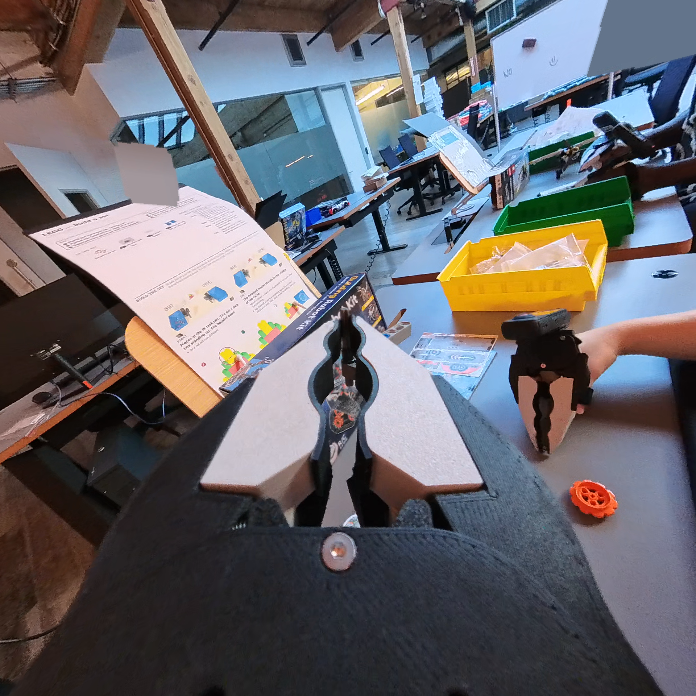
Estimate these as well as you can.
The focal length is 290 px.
If I drew a straight line from the orange wheel located at column 593, row 498 to point column 455, row 190, how long would it be in centimetres? A rough figure will do. Number only.
558

Is the yellow bin located at column 523, row 290 more distant from the camera than 48 cm?
yep

From the camera, how far is the orange wheel located at column 593, row 498 in centimetres? A rough figure will do. Number only.
32

What's the distance from my viewpoint to the grey table located at column 632, row 587 in centimetres? A rough figure will do. Number only.
27

